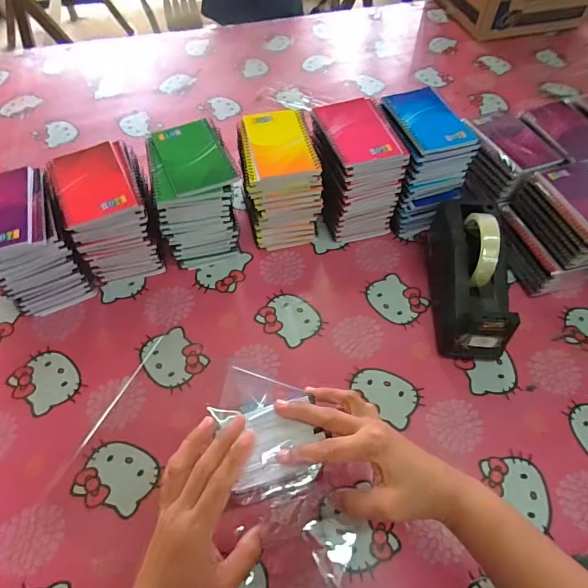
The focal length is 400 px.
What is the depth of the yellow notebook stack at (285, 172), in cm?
60.1
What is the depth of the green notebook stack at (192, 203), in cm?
58.0
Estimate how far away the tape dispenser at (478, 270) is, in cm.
52.9
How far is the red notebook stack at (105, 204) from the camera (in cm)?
56.1
